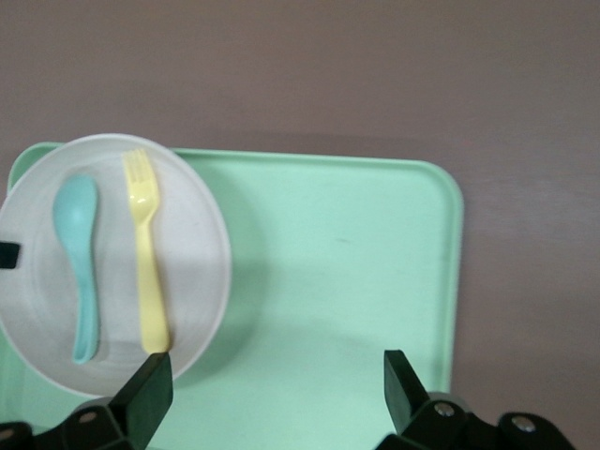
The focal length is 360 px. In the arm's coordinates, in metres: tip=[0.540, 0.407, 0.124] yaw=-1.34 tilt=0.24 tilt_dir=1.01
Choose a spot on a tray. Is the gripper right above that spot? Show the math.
Tray: at (347, 243)
Where the gripper would land: (313, 312)
Gap right in the image ≈ 0.028 m
Gap up in the image ≈ 0.052 m
Image right, in the arm's axes = (cos(yaw), sin(yaw)) = (cos(-1.34), sin(-1.34)) = (0.229, -0.973)
Image up, in the arm's axes = (-sin(yaw), cos(yaw)) = (0.973, 0.229)
Move = gap right × image right + gap up × image up = 0.028 × (0.229, -0.973) + 0.052 × (0.973, 0.229) = (0.057, -0.015) m
New position = tip + move = (0.540, 0.407) + (0.057, -0.015) = (0.597, 0.392) m
Distance to move = √(0.057² + (-0.015)²) = 0.059 m
Lined up (within 0.02 m)? 0.059 ≥ 0.02, so no
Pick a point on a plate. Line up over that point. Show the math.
Plate: at (38, 297)
Where the gripper would land: (313, 312)
Gap right in the image ≈ -0.227 m
Gap up in the image ≈ 0.011 m
Image right, in the arm's axes = (cos(yaw), sin(yaw)) = (cos(-1.34), sin(-1.34)) = (0.229, -0.973)
Image up, in the arm's axes = (-sin(yaw), cos(yaw)) = (0.973, 0.229)
Move = gap right × image right + gap up × image up = -0.227 × (0.229, -0.973) + 0.011 × (0.973, 0.229) = (-0.041, 0.223) m
New position = tip + move = (0.540, 0.407) + (-0.041, 0.223) = (0.499, 0.630) m
Distance to move = √((-0.041)² + 0.223²) = 0.227 m
Lined up before moving (within 0.02 m)? 0.227 ≥ 0.02, so no
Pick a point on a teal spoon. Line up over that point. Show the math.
Teal spoon: at (73, 211)
Where the gripper would land: (313, 312)
Gap right in the image ≈ -0.194 m
Gap up in the image ≈ 0.081 m
Image right, in the arm's axes = (cos(yaw), sin(yaw)) = (cos(-1.34), sin(-1.34)) = (0.229, -0.973)
Image up, in the arm's axes = (-sin(yaw), cos(yaw)) = (0.973, 0.229)
Move = gap right × image right + gap up × image up = -0.194 × (0.229, -0.973) + 0.081 × (0.973, 0.229) = (0.034, 0.207) m
New position = tip + move = (0.540, 0.407) + (0.034, 0.207) = (0.574, 0.614) m
Distance to move = √(0.034² + 0.207²) = 0.210 m
Lined up before moving (within 0.02 m)? 0.210 ≥ 0.02, so no
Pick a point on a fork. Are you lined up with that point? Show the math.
Fork: at (142, 187)
Where the gripper would land: (313, 312)
Gap right in the image ≈ -0.135 m
Gap up in the image ≈ 0.100 m
Image right, in the arm's axes = (cos(yaw), sin(yaw)) = (cos(-1.34), sin(-1.34)) = (0.229, -0.973)
Image up, in the arm's axes = (-sin(yaw), cos(yaw)) = (0.973, 0.229)
Move = gap right × image right + gap up × image up = -0.135 × (0.229, -0.973) + 0.100 × (0.973, 0.229) = (0.066, 0.154) m
New position = tip + move = (0.540, 0.407) + (0.066, 0.154) = (0.606, 0.561) m
Distance to move = √(0.066² + 0.154²) = 0.168 m
Lined up (within 0.02 m)? 0.168 ≥ 0.02, so no
